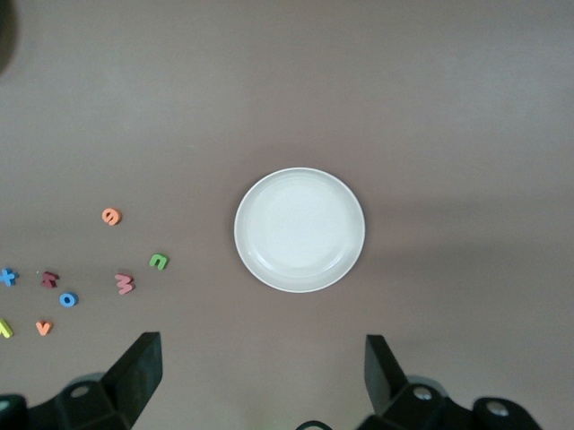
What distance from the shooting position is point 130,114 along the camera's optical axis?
1.700ft

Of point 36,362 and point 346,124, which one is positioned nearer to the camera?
point 346,124

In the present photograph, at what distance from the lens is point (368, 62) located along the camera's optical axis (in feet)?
1.636

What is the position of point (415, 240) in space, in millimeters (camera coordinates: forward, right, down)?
(556, 203, 39)

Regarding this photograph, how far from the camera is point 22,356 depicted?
2.003ft

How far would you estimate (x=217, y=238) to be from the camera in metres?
0.559

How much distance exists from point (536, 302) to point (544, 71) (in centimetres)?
36.6

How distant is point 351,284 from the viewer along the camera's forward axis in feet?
1.881

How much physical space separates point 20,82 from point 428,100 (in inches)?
23.80

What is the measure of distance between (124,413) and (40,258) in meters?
0.576

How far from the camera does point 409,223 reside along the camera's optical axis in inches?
21.63

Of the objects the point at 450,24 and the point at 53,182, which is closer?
the point at 450,24

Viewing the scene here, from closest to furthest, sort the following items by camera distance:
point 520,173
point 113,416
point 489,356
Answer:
point 113,416 → point 520,173 → point 489,356

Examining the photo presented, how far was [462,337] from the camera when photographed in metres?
0.592

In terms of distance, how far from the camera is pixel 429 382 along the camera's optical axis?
1.965ft

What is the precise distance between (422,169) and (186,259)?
402 millimetres

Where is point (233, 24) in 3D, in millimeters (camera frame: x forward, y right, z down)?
(490, -79, -273)

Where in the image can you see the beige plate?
(300, 230)
